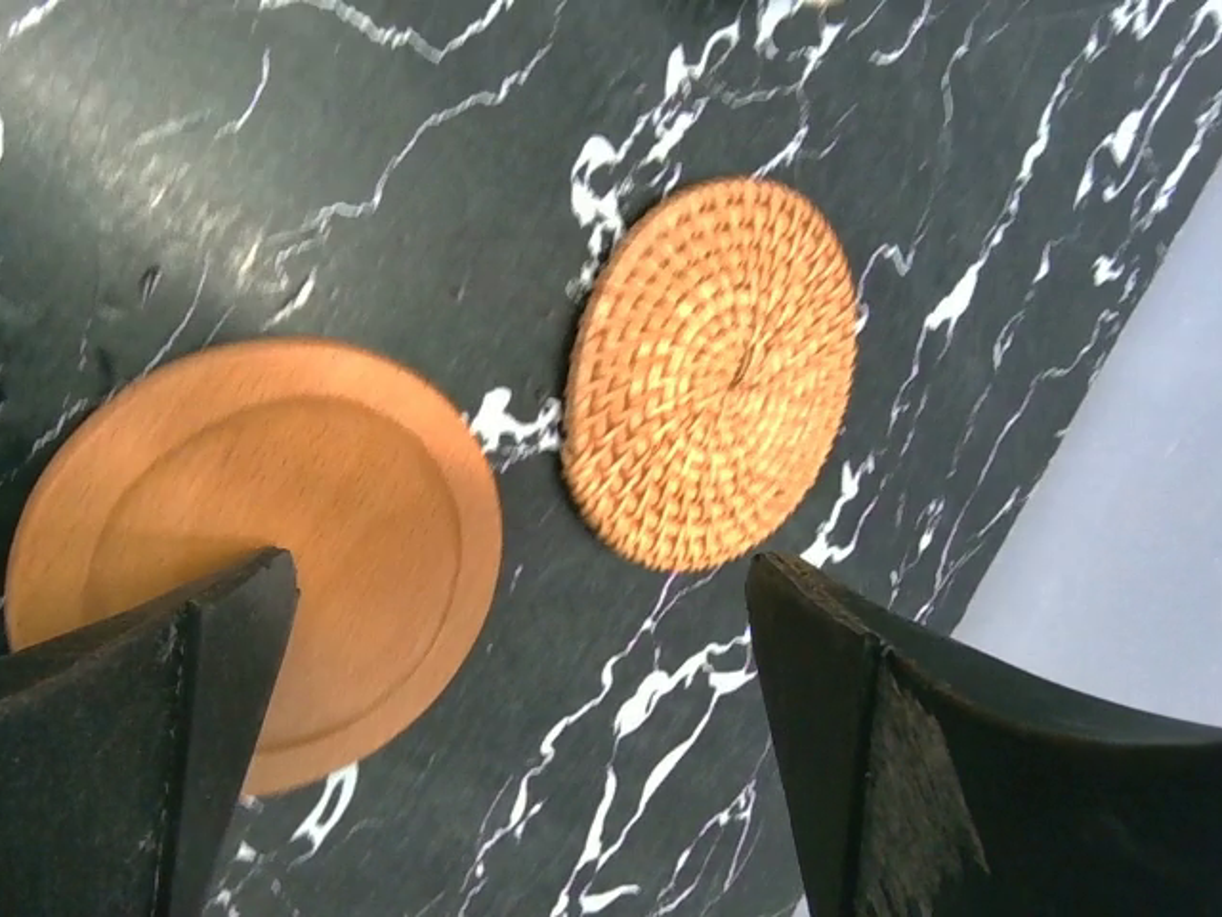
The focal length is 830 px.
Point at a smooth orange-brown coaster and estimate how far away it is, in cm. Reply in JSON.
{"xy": [287, 444], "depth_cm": 14.1}
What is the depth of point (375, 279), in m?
0.155
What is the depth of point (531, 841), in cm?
22.0
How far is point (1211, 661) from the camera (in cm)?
30.4
